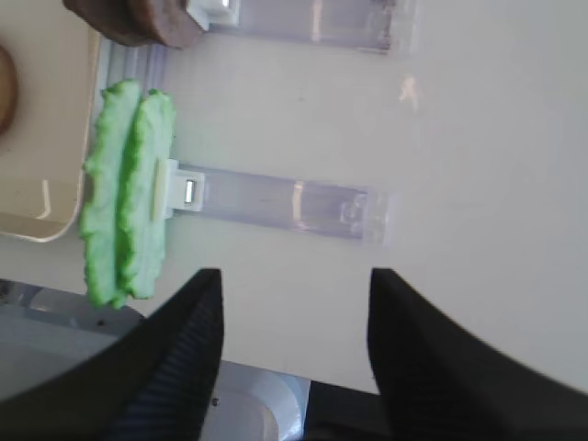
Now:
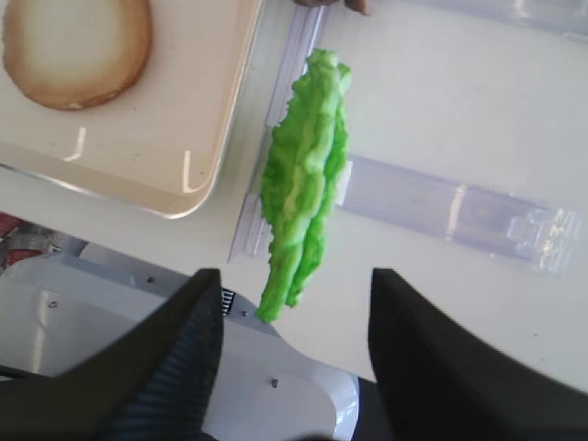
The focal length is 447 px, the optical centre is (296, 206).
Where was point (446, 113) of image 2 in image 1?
[275, 123]
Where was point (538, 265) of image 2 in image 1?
[368, 241]
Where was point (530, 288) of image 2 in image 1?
[367, 263]
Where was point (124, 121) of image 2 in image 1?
[5, 164]
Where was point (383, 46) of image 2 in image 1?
[216, 73]
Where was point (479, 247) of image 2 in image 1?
[319, 233]
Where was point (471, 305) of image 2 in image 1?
[321, 285]
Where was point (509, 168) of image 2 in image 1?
[333, 162]
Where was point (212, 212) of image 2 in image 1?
hidden
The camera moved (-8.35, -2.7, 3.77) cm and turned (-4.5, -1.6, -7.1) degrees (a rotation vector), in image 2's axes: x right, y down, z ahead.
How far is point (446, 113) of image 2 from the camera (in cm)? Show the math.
Same point in image 1: (275, 123)
Lens distortion: small
Without the rotation = (275, 123) rotated by (4.5, 1.6, 7.1) degrees = (300, 85)
Shift in x = 300 - 446 = -146 px
Pixels from centre = 300 - 296 = 4 px
Depth = (focal length * move right - pixels from centre * move ahead) / shift = (447 * (-8.35) - 4 * 3.77) / (-146) = (-3732.45 - 15.08) / (-146) = -3747.53 / (-146) = 25.7 cm
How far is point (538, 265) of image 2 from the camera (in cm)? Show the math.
Same point in image 1: (368, 241)
Lens distortion: small
Without the rotation = (368, 241) rotated by (4.5, 1.6, 7.1) degrees = (378, 215)
Shift in x = 378 - 538 = -160 px
Pixels from centre = 378 - 296 = 82 px
Depth = (focal length * move right - pixels from centre * move ahead) / shift = (447 * (-8.35) - 82 * 3.77) / (-160) = (-3732.45 - 309.14) / (-160) = -4041.59 / (-160) = 25.3 cm
